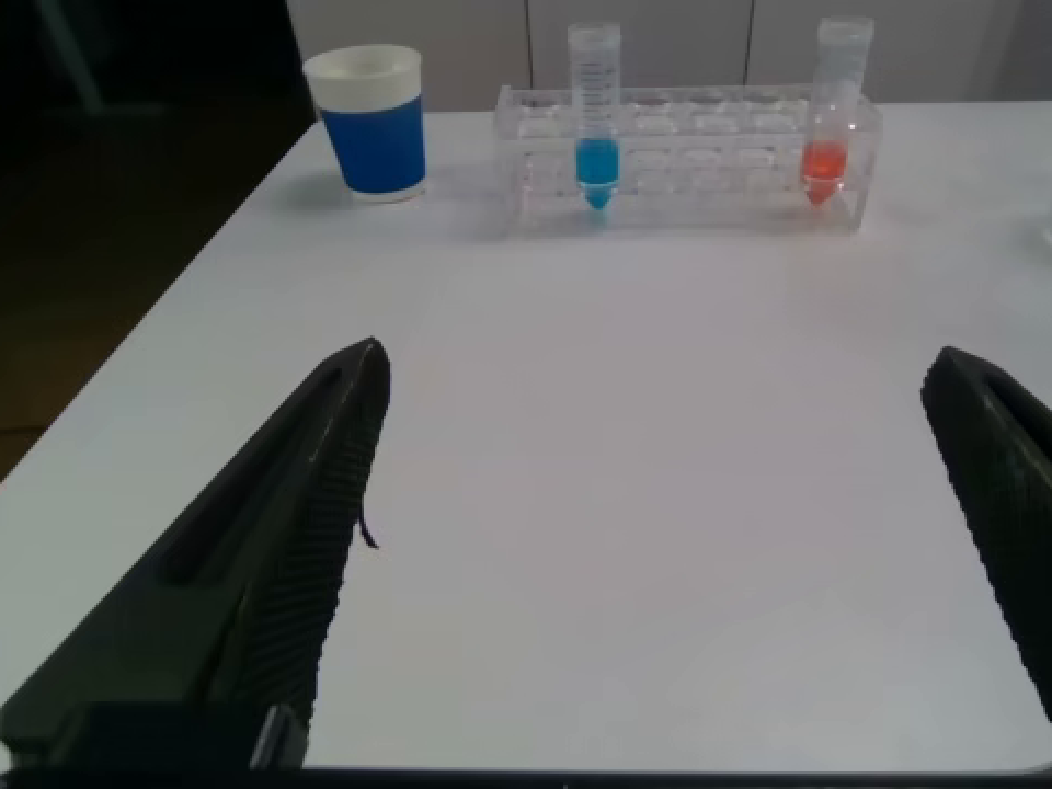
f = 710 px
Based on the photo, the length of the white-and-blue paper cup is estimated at 0.105 m.
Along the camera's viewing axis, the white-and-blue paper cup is 0.450 m out.
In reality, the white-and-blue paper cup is 0.064 m wide.
